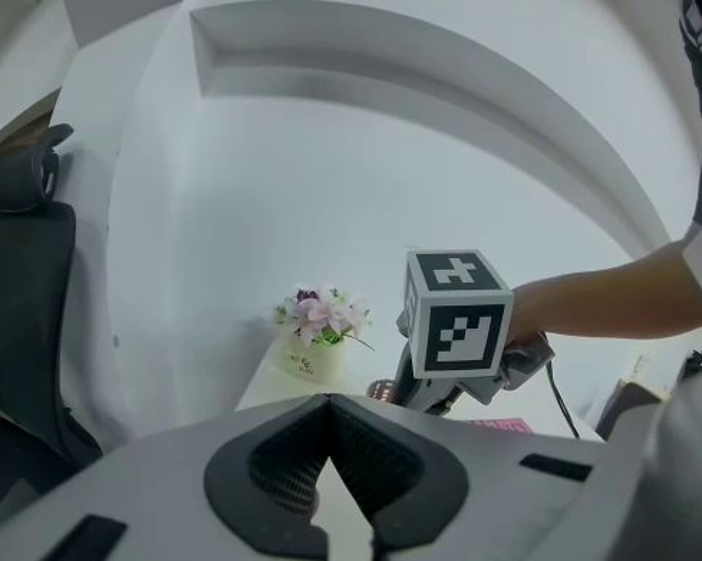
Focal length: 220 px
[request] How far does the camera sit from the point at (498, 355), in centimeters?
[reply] approx. 13.5 cm
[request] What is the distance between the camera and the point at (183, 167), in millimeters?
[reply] approx. 402 mm
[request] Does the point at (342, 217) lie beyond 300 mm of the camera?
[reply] yes
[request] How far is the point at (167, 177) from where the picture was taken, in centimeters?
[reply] approx. 36.1 cm
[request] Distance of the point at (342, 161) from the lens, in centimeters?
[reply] approx. 44.5 cm
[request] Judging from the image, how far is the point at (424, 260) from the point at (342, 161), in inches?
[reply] approx. 14.9 in
